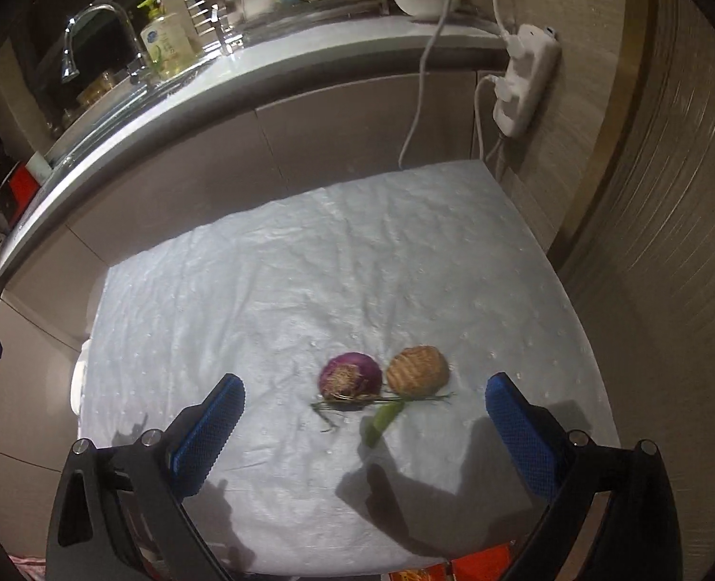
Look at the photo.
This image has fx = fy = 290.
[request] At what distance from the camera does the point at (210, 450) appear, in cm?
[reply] 7.6 centimetres.
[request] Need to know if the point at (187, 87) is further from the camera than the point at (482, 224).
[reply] Yes.
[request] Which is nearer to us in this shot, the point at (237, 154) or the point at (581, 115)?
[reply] The point at (581, 115).
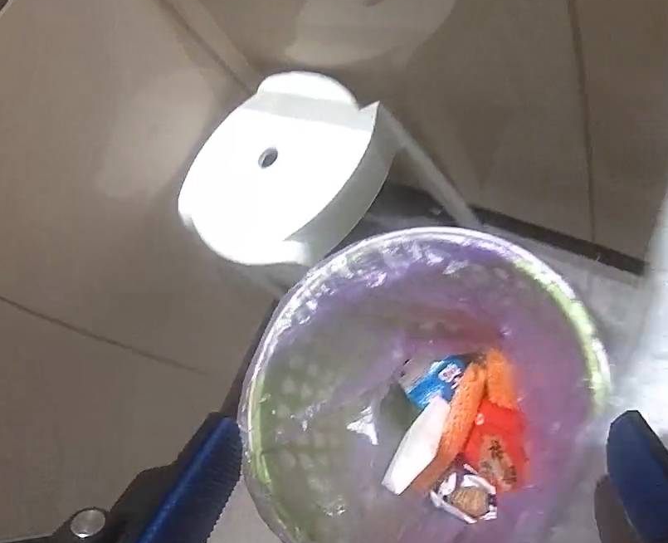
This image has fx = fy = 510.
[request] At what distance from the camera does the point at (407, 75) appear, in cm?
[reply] 60.1 centimetres.
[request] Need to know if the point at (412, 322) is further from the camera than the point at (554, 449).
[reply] Yes.
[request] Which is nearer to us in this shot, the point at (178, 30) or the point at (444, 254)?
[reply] The point at (444, 254).
